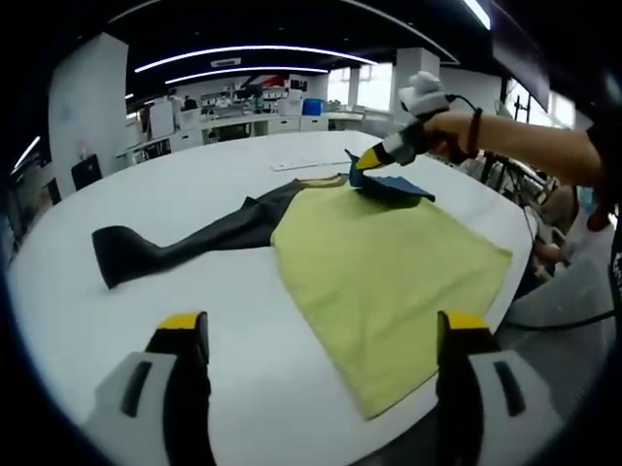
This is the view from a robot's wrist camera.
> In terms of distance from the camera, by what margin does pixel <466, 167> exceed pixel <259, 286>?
70in
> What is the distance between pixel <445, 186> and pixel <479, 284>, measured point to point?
16in
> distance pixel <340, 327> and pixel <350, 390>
3in
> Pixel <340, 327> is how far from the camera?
7in
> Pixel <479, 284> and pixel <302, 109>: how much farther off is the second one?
86in
